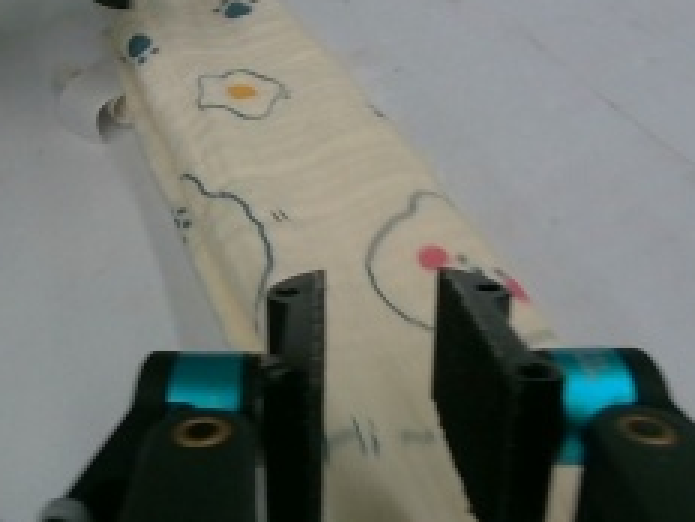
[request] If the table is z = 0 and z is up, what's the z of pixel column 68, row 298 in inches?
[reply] 0.0
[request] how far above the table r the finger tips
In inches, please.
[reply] 2.3
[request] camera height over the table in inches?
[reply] 6.1
